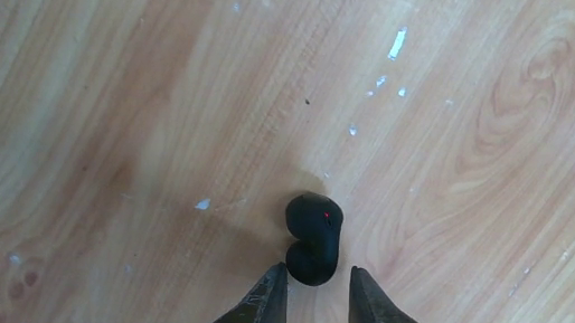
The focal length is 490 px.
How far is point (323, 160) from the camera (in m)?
0.142
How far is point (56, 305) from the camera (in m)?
0.137
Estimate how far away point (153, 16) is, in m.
0.115
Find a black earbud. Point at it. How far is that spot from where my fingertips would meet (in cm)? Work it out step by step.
Where the fingertips would meet: pixel (317, 276), depth ≈ 14.9 cm
Black earbud: pixel (314, 214), depth ≈ 14.0 cm
Ahead = object depth − fingertip depth = 14.0 − 14.9 = -0.9 cm
Right of the fingertips ≈ -0.1 cm
Down from the fingertips ≈ -1.9 cm
Distance = √(ahead² + right² + down²) = √((-0.9)² + (-0.1)² + (-1.9)²) = 2.1 cm
